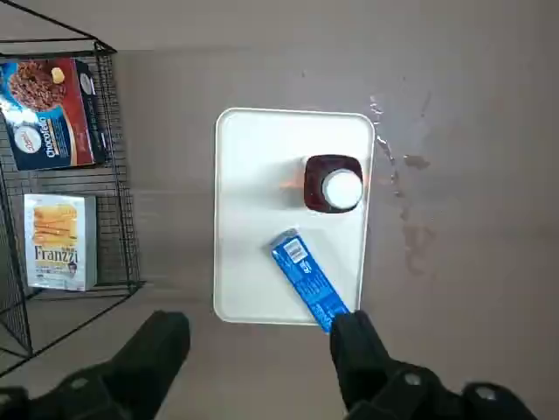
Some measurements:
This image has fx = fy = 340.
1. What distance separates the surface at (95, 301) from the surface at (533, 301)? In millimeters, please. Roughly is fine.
811
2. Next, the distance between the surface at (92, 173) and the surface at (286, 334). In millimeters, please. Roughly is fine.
446
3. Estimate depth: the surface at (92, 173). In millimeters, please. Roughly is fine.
572
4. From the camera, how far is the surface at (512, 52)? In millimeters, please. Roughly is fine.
556
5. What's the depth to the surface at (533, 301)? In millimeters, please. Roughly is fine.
629
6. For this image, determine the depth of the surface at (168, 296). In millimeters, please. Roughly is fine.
612
